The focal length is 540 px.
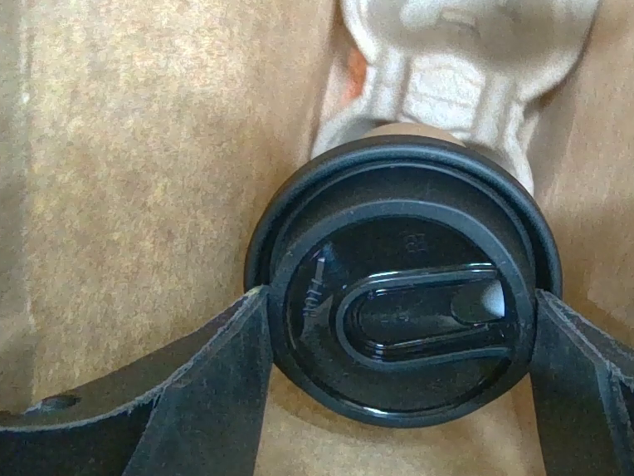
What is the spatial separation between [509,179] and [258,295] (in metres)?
0.070

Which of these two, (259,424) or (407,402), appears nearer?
(259,424)

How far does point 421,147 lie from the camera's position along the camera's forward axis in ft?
0.435

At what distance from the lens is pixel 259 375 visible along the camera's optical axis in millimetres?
124

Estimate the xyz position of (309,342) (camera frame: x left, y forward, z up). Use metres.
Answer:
(0.001, 0.142, -0.027)

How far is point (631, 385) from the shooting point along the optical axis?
0.248 ft

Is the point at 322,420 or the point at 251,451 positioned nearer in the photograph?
the point at 251,451

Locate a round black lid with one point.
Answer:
[404, 289]

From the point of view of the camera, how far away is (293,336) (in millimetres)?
141

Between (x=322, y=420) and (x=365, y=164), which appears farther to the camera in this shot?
(x=322, y=420)

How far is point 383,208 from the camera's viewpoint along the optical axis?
0.411 feet

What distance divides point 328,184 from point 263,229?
0.021 m

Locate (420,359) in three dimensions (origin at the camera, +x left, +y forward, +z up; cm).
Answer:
(-2.7, 13.7, -3.1)

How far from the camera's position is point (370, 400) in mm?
147

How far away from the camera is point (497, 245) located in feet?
0.404

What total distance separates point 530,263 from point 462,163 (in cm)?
3.2

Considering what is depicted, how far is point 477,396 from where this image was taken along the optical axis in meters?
0.138

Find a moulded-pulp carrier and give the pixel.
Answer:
(466, 21)

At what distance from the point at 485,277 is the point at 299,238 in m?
0.046
